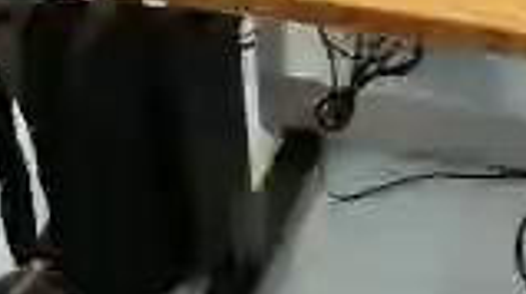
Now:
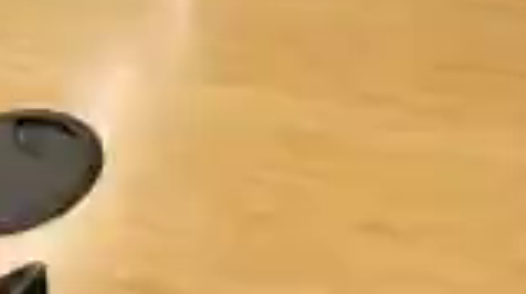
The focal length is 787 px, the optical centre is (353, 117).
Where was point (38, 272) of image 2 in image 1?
moved
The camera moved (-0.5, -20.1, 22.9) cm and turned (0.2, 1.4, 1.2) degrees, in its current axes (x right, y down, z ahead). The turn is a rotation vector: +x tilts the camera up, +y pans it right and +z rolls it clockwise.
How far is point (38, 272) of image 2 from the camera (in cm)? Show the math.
Match in image 1: it moved, so can't triangulate
Depth: about 17.7 cm
